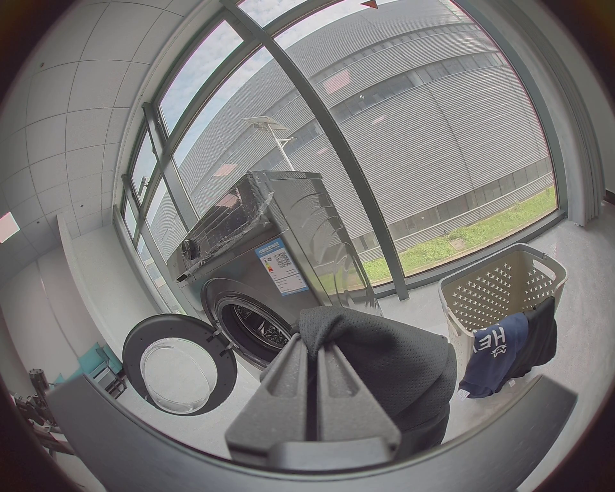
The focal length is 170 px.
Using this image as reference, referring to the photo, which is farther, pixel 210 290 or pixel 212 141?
pixel 212 141

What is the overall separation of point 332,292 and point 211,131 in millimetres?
1550

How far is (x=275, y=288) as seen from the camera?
32.6 cm

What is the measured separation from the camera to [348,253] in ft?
1.776

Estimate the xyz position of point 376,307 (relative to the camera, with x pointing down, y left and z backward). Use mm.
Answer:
(251, -274, -621)

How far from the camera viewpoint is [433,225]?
0.827m

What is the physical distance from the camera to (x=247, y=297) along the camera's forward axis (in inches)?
15.55

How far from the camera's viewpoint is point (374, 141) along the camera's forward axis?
30.08 inches

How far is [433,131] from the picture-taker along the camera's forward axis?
631mm

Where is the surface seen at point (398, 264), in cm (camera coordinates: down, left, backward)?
(10.4, -49.7, -84.3)

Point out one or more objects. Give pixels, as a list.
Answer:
- blue garment [496,353]

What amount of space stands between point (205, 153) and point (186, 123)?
435 mm

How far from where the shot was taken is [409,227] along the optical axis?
88.5cm

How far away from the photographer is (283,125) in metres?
0.903

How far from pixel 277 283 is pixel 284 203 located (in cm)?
15.4

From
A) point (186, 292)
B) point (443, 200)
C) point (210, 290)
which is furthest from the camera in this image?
point (443, 200)

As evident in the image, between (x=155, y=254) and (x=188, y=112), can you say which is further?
(x=155, y=254)

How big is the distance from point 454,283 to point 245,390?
1176mm
